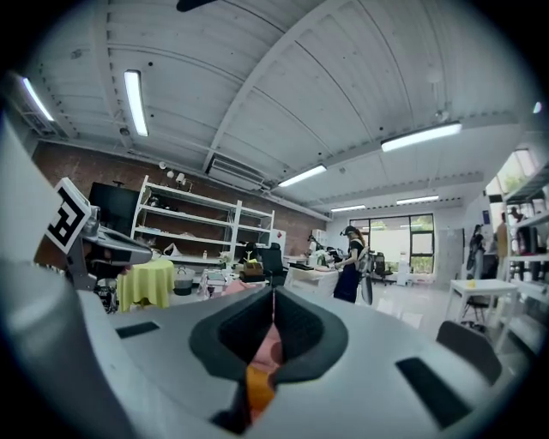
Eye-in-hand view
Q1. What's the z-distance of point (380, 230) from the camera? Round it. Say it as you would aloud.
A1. Four hundred eighteen centimetres

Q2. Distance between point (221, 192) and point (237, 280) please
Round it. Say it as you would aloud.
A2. Two hundred ninety-six centimetres

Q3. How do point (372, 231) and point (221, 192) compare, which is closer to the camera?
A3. Point (221, 192)

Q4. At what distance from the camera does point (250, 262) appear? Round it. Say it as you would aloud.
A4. One hundred forty-eight centimetres

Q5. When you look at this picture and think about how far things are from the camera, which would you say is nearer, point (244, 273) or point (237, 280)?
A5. Point (237, 280)

